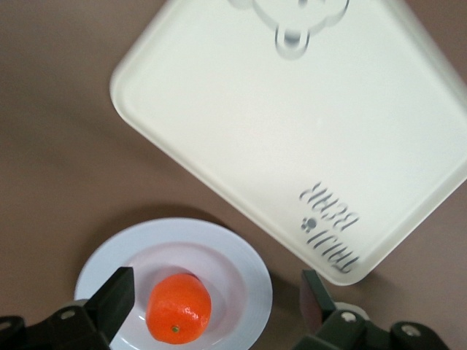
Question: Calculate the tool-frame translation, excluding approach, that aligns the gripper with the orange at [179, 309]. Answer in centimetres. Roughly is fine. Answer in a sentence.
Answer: The sideways and vertical offset from the gripper's axis to the orange at [179, 309] is 5 centimetres left and 8 centimetres down.

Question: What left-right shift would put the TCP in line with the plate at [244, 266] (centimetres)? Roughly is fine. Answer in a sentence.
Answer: Lining my fingers up with the plate at [244, 266] takes a sideways move of 2 centimetres right.

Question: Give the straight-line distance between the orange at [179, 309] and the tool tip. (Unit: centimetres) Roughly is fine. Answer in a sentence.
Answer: The orange at [179, 309] lies roughly 15 centimetres from the fingertips.

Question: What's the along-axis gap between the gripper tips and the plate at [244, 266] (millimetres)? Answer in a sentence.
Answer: Measured along the approach axis, the fingertips are short of the plate at [244, 266] by 153 millimetres.

